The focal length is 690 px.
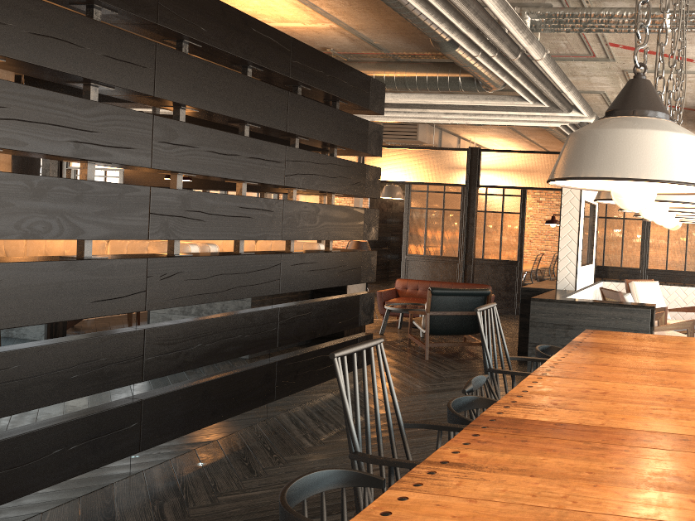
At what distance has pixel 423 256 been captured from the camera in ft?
41.1

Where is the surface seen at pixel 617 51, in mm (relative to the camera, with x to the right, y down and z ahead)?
(2279, -1857, 5696)

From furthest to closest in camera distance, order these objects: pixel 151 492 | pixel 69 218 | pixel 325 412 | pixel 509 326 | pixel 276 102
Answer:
pixel 509 326 → pixel 325 412 → pixel 276 102 → pixel 151 492 → pixel 69 218

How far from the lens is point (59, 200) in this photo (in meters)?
3.82

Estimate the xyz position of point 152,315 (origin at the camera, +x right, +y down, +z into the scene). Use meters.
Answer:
(-1.02, 0.31, 4.45)

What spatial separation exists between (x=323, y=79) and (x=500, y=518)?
4615 millimetres

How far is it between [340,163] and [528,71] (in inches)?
68.0

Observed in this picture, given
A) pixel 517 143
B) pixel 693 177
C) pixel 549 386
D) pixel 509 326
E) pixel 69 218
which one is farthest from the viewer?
pixel 517 143

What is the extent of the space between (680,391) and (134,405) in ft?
9.60

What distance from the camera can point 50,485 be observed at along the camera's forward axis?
390 cm

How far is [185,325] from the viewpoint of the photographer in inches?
181

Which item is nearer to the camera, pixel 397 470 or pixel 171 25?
pixel 397 470

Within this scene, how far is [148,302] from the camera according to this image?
4339mm

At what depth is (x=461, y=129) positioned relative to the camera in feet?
38.0

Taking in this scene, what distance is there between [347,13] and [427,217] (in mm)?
6952

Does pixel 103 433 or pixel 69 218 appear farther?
pixel 103 433

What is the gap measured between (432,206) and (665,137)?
37.1 ft

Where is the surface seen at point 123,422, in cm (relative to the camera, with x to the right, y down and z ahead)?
(-110, 85, 426)

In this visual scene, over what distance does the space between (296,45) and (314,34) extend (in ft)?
4.24

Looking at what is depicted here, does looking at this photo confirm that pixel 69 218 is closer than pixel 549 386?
No

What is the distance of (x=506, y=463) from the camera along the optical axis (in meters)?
1.94

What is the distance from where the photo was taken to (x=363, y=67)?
272 inches

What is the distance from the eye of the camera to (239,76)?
15.9 feet
